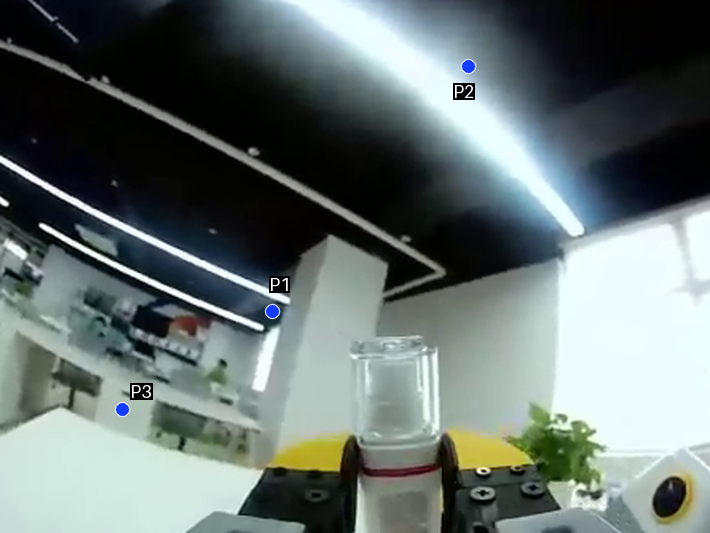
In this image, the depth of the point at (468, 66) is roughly 1.6 m.
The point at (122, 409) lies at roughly 1.7 m from the camera.
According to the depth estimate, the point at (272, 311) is 5.1 m from the camera.
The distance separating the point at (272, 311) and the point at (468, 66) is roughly 4.4 m.
